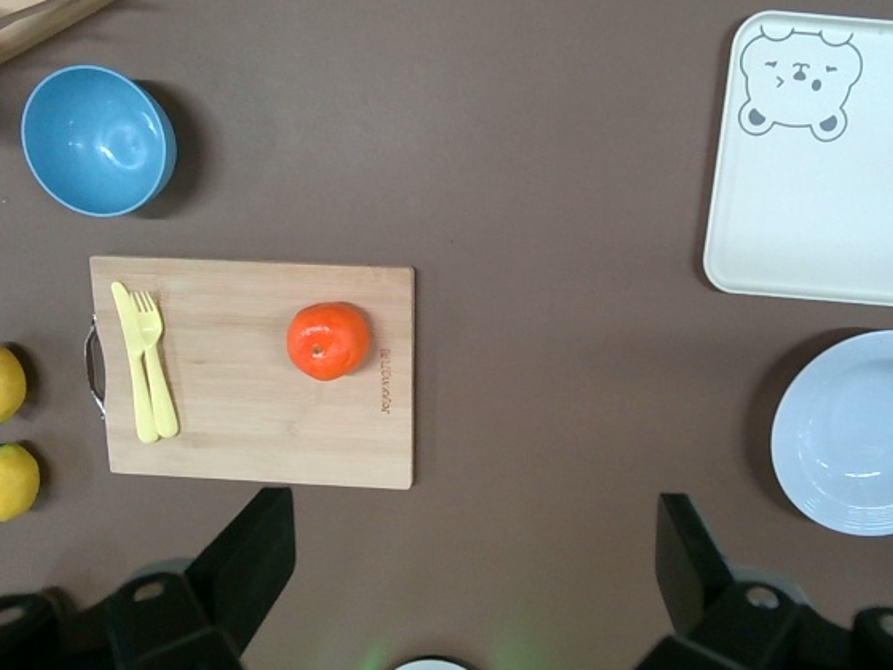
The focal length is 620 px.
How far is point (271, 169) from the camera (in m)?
0.61
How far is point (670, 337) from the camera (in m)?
0.63
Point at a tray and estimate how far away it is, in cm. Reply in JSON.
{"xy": [869, 158], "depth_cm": 59.3}
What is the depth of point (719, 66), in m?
0.58
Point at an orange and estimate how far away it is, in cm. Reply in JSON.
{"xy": [327, 334], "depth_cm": 57.0}
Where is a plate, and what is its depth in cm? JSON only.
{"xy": [884, 421], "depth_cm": 64.1}
